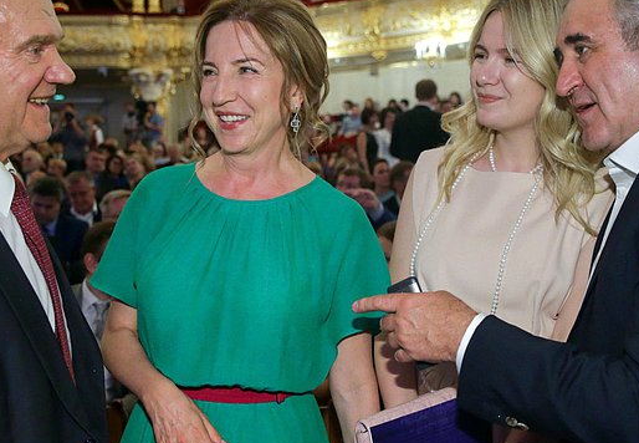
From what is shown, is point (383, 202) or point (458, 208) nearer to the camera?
point (458, 208)

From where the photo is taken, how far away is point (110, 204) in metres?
5.40

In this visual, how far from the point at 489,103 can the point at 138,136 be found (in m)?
12.7

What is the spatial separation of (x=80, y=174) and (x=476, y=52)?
201 inches

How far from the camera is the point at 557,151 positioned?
2217 mm

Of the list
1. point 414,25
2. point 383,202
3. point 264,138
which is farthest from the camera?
point 414,25

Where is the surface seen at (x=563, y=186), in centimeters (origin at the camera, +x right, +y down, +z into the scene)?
(60, -9, 221)

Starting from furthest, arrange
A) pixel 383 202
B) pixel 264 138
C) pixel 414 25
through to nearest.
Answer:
pixel 414 25 → pixel 383 202 → pixel 264 138

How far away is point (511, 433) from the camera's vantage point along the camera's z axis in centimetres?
200

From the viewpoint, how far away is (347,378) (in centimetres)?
206

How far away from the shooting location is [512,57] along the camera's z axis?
2.22m

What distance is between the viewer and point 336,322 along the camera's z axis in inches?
80.6

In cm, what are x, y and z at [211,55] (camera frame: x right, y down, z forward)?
(-25, -38, 209)

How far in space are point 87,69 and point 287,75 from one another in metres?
16.9

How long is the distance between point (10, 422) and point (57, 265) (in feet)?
1.55

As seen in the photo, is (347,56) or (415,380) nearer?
(415,380)

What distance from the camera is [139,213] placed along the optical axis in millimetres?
2107

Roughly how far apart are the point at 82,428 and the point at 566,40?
3.81 feet

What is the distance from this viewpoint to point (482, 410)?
5.11 feet

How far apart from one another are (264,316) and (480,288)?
1.86ft

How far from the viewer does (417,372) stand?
2251mm

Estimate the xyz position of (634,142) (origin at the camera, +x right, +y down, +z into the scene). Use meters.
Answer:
(0.59, -0.15, 1.67)

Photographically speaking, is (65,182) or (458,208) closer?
(458,208)
